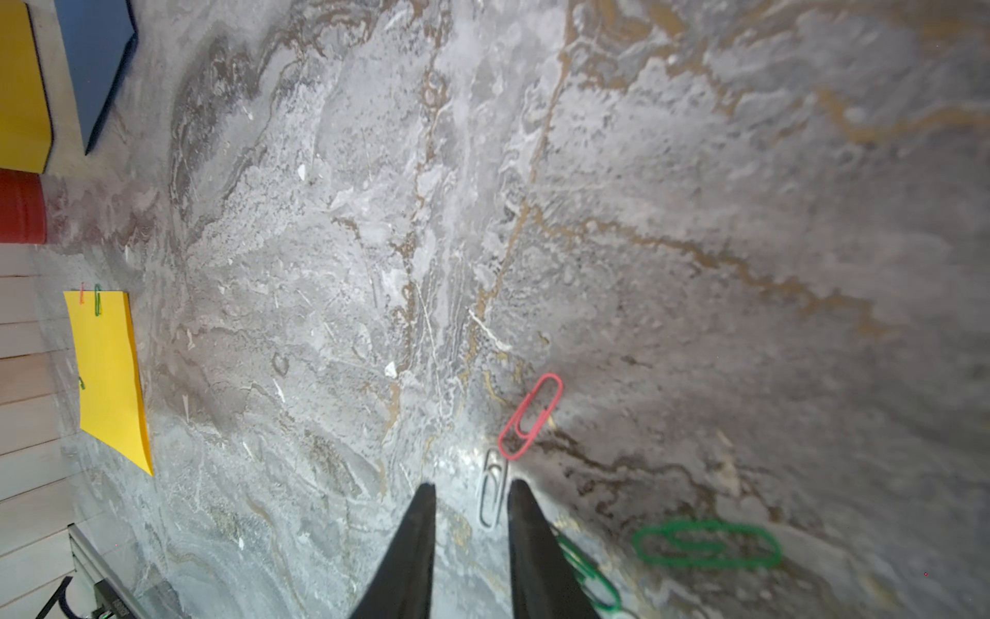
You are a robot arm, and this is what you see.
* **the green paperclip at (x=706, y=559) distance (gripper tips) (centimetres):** 5.6
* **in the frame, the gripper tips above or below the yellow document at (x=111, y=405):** below
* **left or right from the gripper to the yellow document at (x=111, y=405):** left
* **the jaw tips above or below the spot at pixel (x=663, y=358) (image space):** below
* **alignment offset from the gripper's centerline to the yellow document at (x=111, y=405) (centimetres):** 36.0 left and 14.6 down
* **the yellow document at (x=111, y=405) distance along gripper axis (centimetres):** 19.7
